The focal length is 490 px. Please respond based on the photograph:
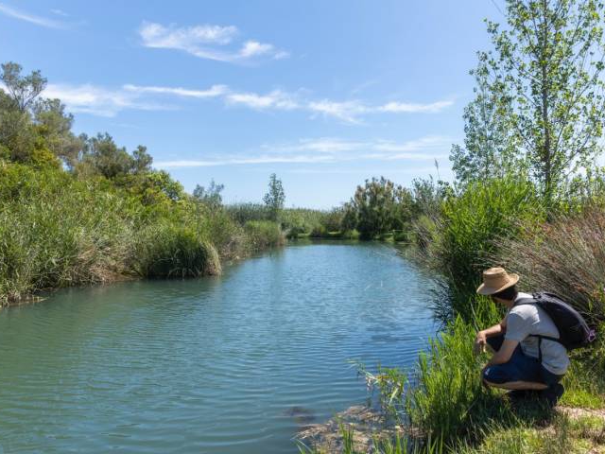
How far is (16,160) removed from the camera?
110 ft

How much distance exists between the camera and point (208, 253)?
71.9 ft

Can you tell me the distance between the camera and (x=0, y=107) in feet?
134

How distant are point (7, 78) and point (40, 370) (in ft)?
168

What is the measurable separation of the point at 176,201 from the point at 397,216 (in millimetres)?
25726

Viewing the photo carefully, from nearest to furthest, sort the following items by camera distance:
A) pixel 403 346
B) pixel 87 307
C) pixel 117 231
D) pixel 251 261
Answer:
pixel 403 346, pixel 87 307, pixel 117 231, pixel 251 261

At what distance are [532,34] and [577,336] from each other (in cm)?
878

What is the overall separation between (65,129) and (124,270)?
40711 millimetres

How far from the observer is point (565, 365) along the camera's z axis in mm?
4309

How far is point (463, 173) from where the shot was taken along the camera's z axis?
2211cm

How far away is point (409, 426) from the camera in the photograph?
4.86 metres

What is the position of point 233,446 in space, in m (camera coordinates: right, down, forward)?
(-0.74, 2.37, 5.25)

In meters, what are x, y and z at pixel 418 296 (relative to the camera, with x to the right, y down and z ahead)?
(3.68, 2.21, 15.34)

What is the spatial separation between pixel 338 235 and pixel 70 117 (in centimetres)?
3519

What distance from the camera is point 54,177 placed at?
20747mm

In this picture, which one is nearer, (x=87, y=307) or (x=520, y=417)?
(x=520, y=417)

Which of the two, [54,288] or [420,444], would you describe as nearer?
[420,444]

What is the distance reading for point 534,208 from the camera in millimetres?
8847

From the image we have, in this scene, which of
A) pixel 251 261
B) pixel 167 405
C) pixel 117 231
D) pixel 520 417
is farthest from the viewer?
pixel 251 261

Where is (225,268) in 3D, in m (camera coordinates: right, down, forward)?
(-4.03, 2.16, 25.53)

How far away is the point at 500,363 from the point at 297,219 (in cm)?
6055

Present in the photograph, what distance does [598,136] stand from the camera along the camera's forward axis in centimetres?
998

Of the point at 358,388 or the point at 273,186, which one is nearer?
the point at 358,388
